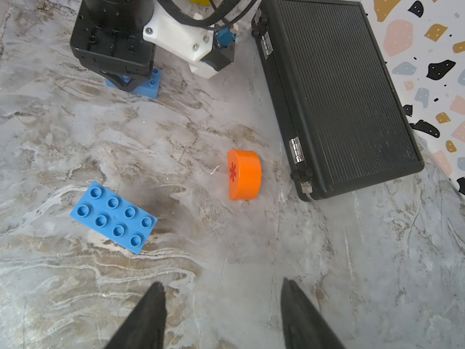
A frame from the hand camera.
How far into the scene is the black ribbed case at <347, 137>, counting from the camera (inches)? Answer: Depth: 13.6 inches.
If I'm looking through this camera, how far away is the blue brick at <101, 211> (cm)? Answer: The blue brick at <101, 211> sits about 20.6 centimetres away.
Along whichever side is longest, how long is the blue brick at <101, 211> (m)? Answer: Somewhere around 0.063 metres.
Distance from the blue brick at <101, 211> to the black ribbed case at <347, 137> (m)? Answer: ~0.317 metres
